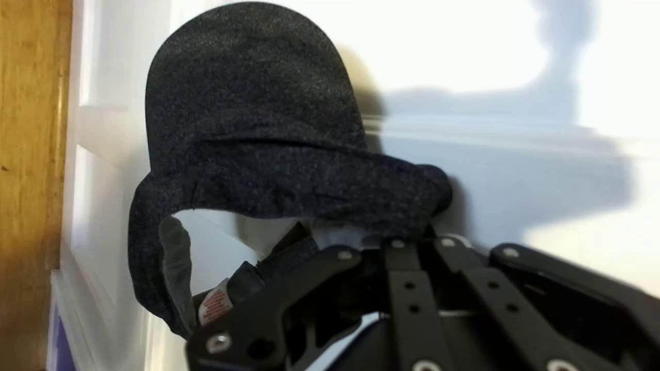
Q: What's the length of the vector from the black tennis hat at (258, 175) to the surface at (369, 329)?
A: about 7.6cm
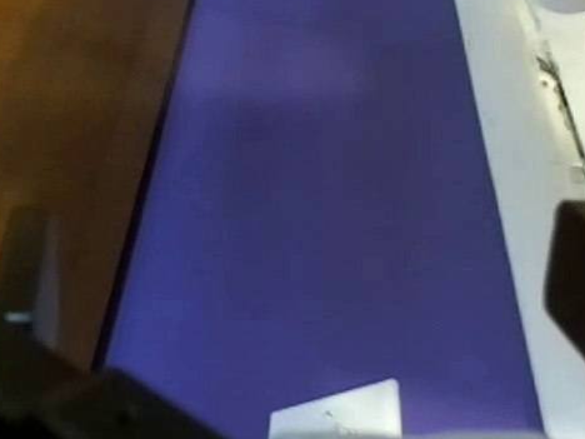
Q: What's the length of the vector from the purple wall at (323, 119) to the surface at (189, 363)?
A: about 24.2cm
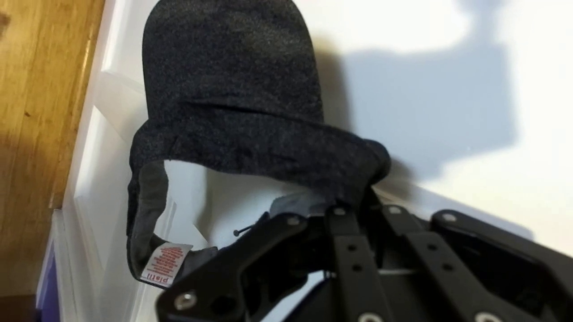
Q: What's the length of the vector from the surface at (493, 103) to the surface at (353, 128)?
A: about 8.9cm
